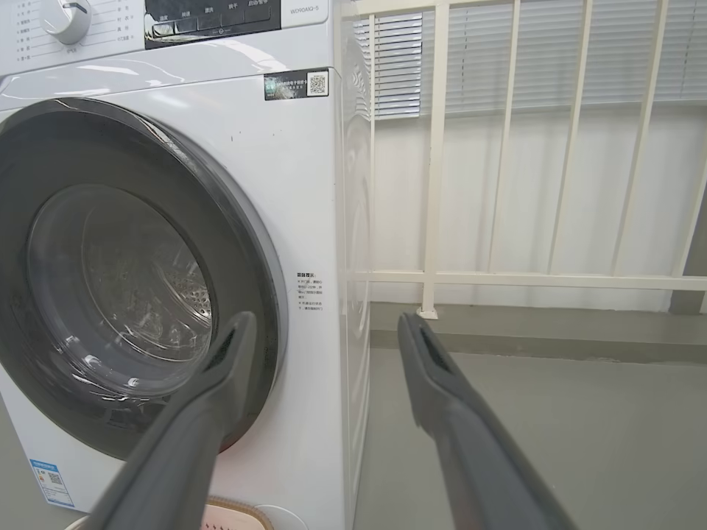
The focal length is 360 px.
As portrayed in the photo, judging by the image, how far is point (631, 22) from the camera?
3.871 ft

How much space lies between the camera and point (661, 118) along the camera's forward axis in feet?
4.15

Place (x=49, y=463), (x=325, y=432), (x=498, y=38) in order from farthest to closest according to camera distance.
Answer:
(x=498, y=38) → (x=49, y=463) → (x=325, y=432)

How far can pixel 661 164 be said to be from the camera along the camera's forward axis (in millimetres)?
1298

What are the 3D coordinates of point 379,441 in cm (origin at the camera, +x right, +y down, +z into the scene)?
(6.2, 43.7, 87.4)

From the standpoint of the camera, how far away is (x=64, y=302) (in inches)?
20.76

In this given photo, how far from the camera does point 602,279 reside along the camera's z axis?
1.35 meters

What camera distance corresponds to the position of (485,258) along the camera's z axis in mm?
1480

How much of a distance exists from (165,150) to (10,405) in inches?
23.61

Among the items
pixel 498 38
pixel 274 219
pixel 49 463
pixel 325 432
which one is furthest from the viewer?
pixel 498 38

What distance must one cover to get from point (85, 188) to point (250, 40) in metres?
0.29

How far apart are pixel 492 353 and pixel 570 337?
25.1 centimetres

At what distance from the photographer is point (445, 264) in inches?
59.49

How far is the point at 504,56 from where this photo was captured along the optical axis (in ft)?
4.21

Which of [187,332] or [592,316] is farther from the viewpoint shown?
[592,316]

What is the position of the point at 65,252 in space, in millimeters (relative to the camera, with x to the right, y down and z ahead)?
(-448, -22, 517)

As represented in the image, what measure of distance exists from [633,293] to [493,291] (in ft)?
1.63

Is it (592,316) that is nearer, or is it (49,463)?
(49,463)

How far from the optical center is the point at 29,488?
68.2cm

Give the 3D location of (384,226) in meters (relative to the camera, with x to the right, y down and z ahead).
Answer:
(0.116, -0.152, 1.493)

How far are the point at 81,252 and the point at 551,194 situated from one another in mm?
1440

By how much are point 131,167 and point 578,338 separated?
4.465ft
